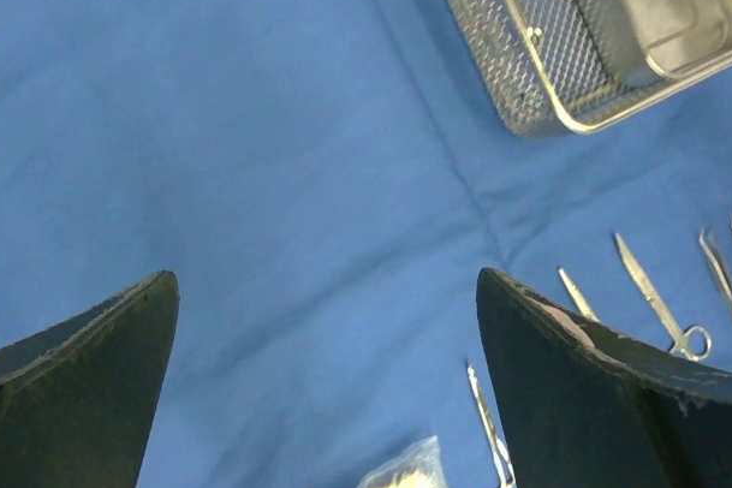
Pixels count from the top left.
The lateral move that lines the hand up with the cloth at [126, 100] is 12.7 cm left.
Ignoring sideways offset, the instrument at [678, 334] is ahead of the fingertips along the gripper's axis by 11.2 cm.
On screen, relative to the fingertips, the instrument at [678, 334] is lower.
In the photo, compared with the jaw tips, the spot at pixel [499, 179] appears higher.
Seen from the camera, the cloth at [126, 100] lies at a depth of 32.9 cm.
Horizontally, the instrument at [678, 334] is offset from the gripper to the right.
